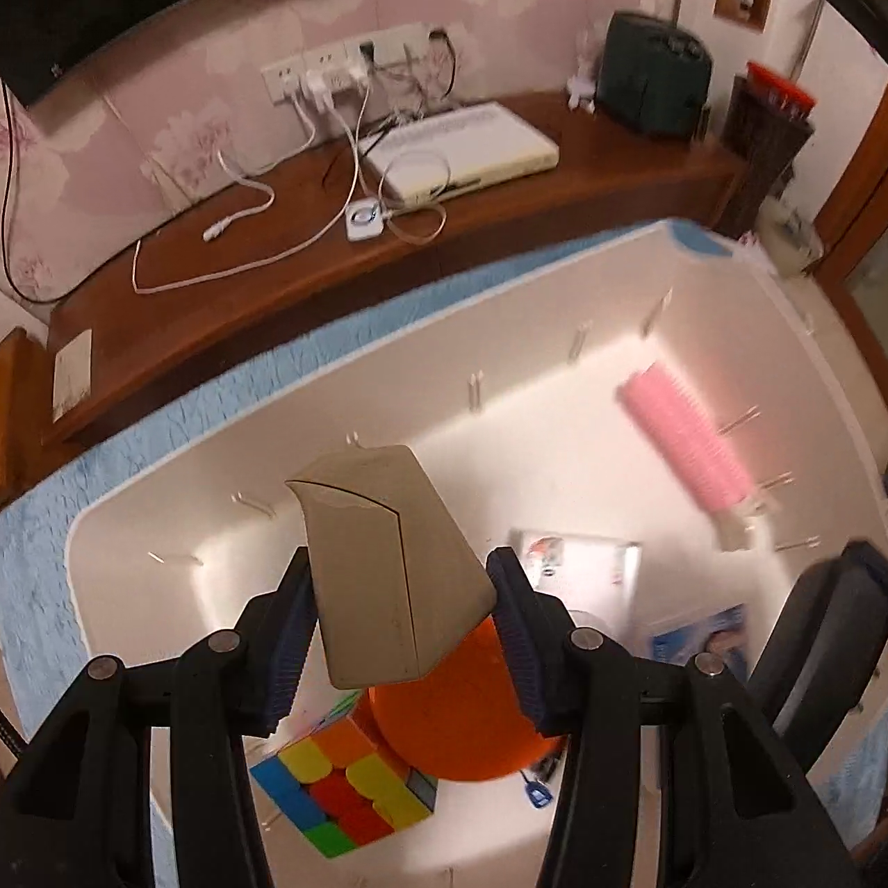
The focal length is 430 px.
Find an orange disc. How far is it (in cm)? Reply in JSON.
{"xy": [456, 721], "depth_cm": 12.4}
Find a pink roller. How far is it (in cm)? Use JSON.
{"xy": [686, 437], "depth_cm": 17.2}
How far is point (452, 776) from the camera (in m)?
0.122
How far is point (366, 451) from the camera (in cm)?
10.6
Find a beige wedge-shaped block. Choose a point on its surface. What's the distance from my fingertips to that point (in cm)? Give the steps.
Where the fingertips would meet: pixel (400, 560), depth: about 13.1 cm
Beige wedge-shaped block: pixel (390, 561), depth: about 9.9 cm
Forward = object depth - fingertip depth = 9.9 - 13.1 = -3.2 cm
Right of the fingertips: about -0.2 cm
Down from the fingertips: about -0.8 cm
Straight-line distance = sqrt(forward^2 + right^2 + down^2) = sqrt((-3.2)^2 + (-0.2)^2 + (-0.8)^2) = 3.3 cm
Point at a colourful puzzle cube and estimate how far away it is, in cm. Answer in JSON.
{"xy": [345, 783], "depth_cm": 12.3}
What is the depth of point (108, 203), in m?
0.633
